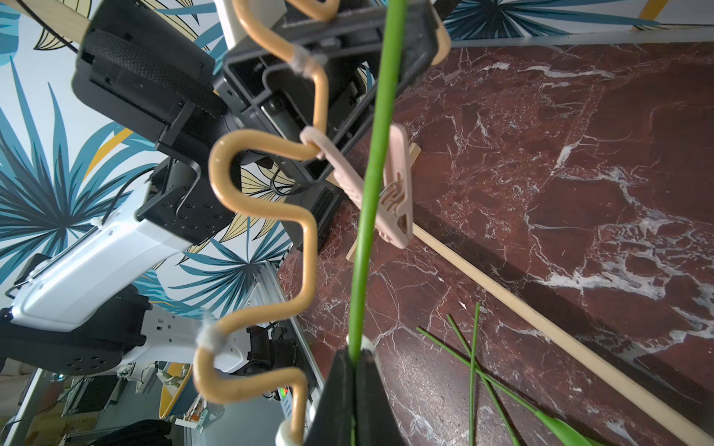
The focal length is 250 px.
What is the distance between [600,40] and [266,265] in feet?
2.87

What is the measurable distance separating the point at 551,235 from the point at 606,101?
186 mm

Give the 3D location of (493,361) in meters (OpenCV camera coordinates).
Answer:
(0.193, 0.178, 0.338)

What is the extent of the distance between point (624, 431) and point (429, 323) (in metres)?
0.22

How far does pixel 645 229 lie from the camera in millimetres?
281

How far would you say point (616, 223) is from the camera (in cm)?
29.8

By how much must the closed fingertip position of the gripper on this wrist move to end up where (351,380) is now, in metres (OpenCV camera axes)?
(0.000, -0.004, -0.017)

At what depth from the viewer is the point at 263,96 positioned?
0.11 metres

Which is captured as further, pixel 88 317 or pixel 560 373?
pixel 560 373

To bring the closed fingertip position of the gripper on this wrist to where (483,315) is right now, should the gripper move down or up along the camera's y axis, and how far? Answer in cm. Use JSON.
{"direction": "down", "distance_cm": 7.8}

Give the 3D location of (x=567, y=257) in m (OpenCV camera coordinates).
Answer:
(0.277, 0.044, 0.319)

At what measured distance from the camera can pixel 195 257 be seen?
698mm

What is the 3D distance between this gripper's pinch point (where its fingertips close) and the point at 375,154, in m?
0.07

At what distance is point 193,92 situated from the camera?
0.554 ft

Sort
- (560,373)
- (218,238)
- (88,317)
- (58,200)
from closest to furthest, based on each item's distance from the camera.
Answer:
(88,317), (560,373), (58,200), (218,238)

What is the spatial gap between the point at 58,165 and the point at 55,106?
0.10 m

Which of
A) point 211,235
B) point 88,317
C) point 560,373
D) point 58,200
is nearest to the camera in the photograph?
point 211,235

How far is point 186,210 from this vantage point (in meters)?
0.21

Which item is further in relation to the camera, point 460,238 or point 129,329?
point 460,238

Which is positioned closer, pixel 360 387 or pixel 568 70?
pixel 360 387

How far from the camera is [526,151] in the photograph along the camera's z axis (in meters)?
0.39

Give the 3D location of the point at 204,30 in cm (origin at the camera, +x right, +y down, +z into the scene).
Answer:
(-29.7, -35.9, 50.9)

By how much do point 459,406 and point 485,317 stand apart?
12.0cm

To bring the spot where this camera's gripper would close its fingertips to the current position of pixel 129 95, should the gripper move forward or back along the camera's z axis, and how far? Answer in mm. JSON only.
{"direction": "forward", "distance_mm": 66}

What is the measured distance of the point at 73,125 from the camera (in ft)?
1.53

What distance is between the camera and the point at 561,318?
0.30 metres

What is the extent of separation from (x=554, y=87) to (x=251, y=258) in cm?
81.4
